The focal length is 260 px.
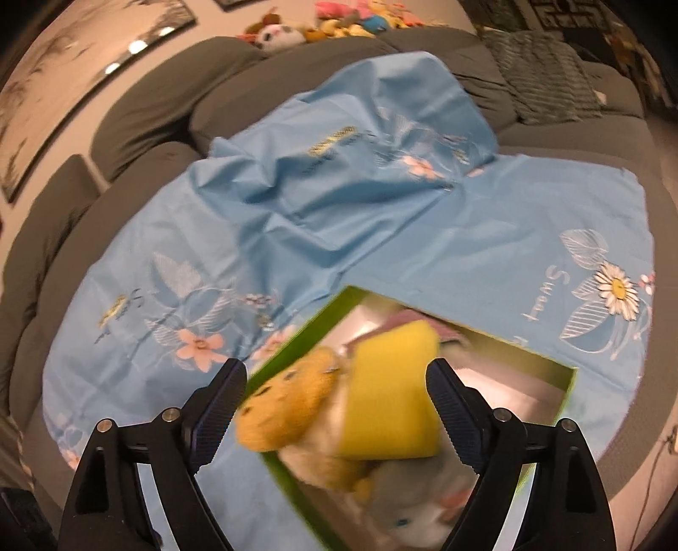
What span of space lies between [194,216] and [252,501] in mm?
412

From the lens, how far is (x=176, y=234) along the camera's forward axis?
0.36 metres

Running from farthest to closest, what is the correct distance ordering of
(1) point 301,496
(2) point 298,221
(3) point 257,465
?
1. (2) point 298,221
2. (3) point 257,465
3. (1) point 301,496

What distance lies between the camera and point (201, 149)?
49.2cm

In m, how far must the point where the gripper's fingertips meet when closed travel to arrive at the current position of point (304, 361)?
0.11

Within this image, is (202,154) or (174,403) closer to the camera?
(174,403)

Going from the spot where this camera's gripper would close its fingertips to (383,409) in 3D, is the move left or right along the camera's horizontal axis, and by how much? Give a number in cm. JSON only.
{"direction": "right", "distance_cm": 2.7}

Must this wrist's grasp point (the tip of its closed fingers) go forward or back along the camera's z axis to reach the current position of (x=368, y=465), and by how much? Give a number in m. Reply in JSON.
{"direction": "forward", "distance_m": 0.027}

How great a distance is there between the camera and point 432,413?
0.13 m

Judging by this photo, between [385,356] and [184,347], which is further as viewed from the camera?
[184,347]

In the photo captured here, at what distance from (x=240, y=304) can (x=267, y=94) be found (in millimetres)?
503

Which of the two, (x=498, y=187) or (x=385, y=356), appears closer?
(x=385, y=356)

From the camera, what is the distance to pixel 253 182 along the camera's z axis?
0.41 metres

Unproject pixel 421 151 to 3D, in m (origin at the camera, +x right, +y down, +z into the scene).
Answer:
(0.178, -0.292, 0.476)

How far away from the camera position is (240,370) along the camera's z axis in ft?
0.33

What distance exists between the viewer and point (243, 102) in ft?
1.56

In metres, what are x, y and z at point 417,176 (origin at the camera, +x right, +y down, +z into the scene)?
(0.157, -0.221, 0.460)

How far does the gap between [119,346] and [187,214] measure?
0.28 m

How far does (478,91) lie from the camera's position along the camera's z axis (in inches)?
21.96

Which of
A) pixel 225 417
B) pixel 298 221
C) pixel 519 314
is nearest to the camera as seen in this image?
pixel 225 417

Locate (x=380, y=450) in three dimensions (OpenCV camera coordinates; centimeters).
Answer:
(2.5, 9.3, 13.0)

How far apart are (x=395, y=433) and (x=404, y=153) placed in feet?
1.64

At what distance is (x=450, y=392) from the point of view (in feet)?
0.28

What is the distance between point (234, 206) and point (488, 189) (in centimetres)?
47.3

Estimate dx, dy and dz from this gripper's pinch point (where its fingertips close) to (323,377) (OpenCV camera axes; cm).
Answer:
(-1.1, 2.7, 5.5)

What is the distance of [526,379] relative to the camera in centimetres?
16.9

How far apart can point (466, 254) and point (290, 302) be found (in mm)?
308
